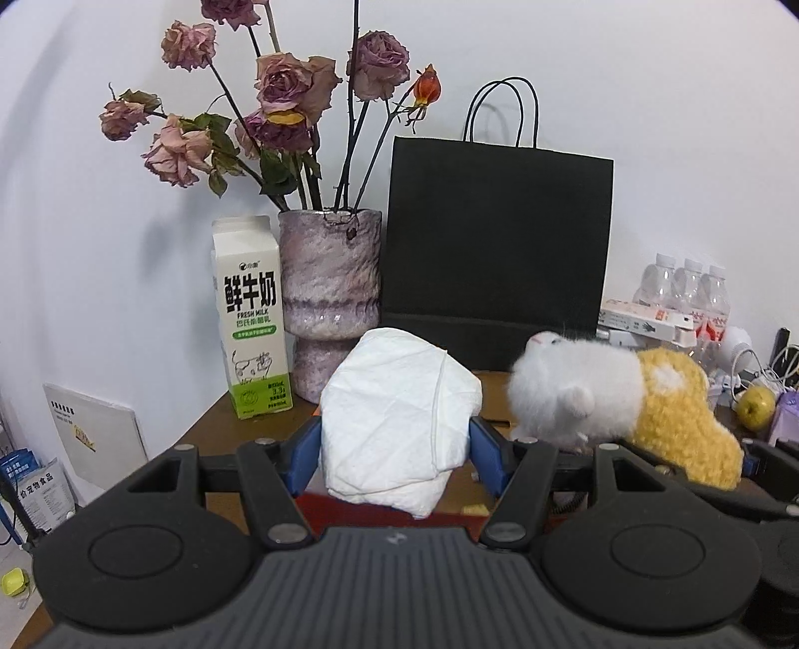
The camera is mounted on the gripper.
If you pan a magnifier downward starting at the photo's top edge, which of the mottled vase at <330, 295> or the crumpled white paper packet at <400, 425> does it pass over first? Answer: the mottled vase
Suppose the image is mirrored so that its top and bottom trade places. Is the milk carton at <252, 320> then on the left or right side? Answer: left
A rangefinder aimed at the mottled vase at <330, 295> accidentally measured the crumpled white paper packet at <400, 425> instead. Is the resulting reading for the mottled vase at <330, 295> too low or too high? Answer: too low
